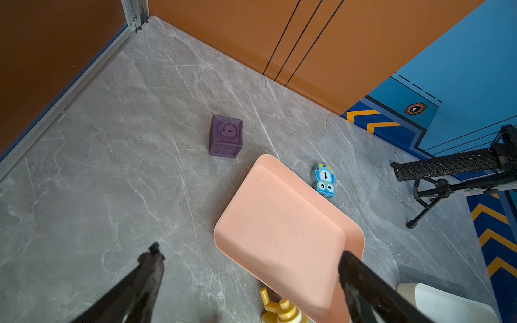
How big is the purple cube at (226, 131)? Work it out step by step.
Physical size ≈ 7.1 cm
Opposite edges: (224, 156), (228, 117)
Apparent size = sqrt((228 - 224)^2 + (156 - 117)^2) = 39 px
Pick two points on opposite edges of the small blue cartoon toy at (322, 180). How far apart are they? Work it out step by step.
Physical size ≈ 5.5 cm
Opposite edges: (312, 180), (335, 180)
Apparent size = 335 - 312 = 23 px
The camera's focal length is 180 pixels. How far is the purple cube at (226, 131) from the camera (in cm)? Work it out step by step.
Distance = focal length * physical size / apparent size = 180 * 7.1 / 39 = 32.8 cm
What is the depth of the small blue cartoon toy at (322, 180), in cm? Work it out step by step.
Distance = focal length * physical size / apparent size = 180 * 5.5 / 23 = 43.0 cm
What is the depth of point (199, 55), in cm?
43.5
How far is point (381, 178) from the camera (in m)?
0.509
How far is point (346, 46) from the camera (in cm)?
40.7
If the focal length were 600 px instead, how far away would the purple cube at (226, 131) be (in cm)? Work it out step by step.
Distance = focal length * physical size / apparent size = 600 * 7.1 / 39 = 109.2 cm
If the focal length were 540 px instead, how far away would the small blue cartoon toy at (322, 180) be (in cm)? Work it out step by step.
Distance = focal length * physical size / apparent size = 540 * 5.5 / 23 = 129.1 cm
